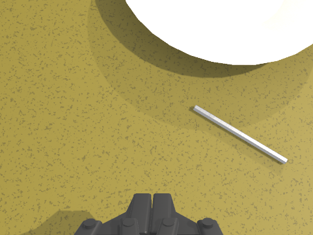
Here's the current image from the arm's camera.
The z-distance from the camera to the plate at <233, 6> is 23 cm.
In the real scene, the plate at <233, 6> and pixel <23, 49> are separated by 14 cm, point to point.
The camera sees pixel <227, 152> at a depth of 20 cm.
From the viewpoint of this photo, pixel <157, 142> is 20 cm away.
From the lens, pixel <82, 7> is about 23 cm away.
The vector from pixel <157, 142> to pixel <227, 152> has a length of 4 cm.
